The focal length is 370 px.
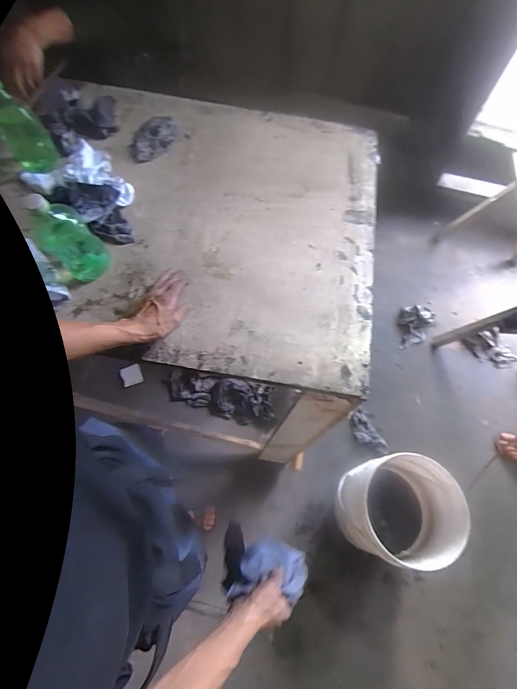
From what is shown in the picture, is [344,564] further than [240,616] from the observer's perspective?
Yes

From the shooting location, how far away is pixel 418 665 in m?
1.193

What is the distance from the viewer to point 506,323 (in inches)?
55.61

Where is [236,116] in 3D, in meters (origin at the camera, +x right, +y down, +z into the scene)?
(-0.062, -0.654, 1.050)

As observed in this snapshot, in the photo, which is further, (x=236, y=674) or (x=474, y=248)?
(x=474, y=248)

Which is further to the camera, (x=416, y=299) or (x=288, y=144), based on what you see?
(x=416, y=299)

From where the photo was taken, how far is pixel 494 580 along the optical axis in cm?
128.6

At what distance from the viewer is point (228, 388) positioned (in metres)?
1.484

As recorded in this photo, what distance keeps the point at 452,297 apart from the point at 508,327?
43.2cm

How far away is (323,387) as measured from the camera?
0.692 meters

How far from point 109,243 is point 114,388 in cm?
83.6

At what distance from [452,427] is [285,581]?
111.3 cm

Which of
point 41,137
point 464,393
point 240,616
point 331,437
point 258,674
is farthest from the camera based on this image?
point 464,393

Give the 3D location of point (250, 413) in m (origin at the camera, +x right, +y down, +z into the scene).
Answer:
(-0.030, 0.276, 1.470)

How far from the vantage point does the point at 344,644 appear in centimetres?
120.3

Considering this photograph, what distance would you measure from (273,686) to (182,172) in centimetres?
149.7

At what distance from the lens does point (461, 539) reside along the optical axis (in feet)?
3.374

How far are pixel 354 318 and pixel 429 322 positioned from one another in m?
1.151

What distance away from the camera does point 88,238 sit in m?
0.693

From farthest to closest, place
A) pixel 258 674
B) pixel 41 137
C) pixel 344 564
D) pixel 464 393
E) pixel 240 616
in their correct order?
pixel 464 393
pixel 344 564
pixel 258 674
pixel 41 137
pixel 240 616

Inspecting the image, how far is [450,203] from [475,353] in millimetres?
809

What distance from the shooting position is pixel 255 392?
1499 millimetres

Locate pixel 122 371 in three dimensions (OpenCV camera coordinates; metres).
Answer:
(-0.554, 0.109, 1.494)
